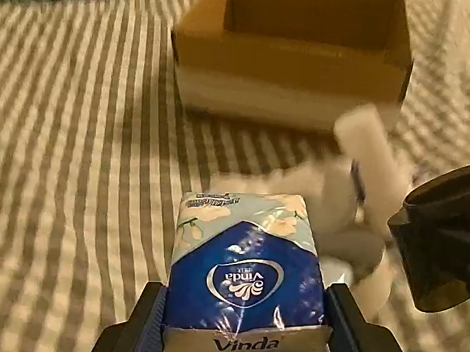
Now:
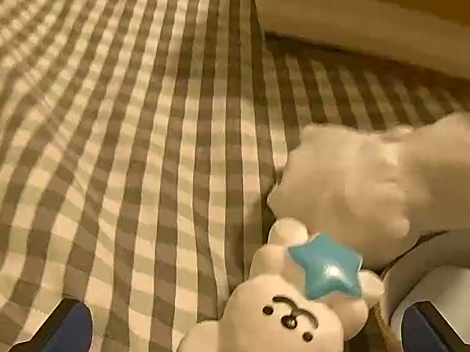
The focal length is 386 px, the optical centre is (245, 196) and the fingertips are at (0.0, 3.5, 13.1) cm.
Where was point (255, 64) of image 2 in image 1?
[178, 131]
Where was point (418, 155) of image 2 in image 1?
[283, 192]
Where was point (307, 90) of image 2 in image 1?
[216, 151]
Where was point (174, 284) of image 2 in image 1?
[134, 281]
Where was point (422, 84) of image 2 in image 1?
[303, 139]
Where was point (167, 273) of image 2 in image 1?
[129, 275]
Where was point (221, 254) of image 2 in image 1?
[162, 263]
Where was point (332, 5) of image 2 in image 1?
[233, 86]
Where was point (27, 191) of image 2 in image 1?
[41, 228]
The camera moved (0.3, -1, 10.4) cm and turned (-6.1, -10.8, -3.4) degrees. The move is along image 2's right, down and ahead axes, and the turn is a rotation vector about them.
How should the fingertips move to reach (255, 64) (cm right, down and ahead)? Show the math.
Match in image 1: (178, 131)
Lens distortion: too large to triangulate
Depth ≈ 27.2 cm
Right of the camera ≈ 0.7 cm
Down from the camera ≈ -9.7 cm
Offset = (right, down, depth) - fingertips = (0.7, -9.7, 27.2) - (0.0, 3.5, 13.1) = (0.7, -13.2, 14.1) cm
Between the fingers? no
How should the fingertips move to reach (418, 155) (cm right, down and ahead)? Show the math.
Match in image 1: (283, 192)
Lens distortion: too large to triangulate
Depth ≈ 14.5 cm
Right of the camera ≈ 7.0 cm
Down from the camera ≈ -1.7 cm
Offset = (right, down, depth) - fingertips = (7.0, -1.7, 14.5) - (0.0, 3.5, 13.1) = (7.0, -5.2, 1.4) cm
Between the fingers? no
